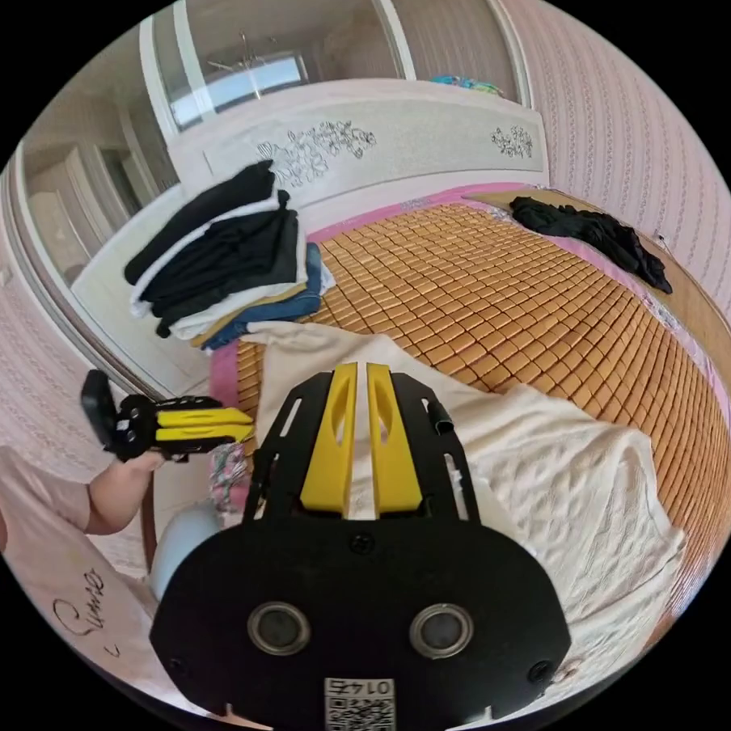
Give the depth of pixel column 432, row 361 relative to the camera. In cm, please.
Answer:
33.8 centimetres
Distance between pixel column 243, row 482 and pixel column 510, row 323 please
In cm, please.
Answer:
49.6 centimetres
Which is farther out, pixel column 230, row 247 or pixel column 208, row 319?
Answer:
Pixel column 208, row 319
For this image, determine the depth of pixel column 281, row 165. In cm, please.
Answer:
59.3 centimetres
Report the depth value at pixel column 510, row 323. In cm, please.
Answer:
34.9 centimetres
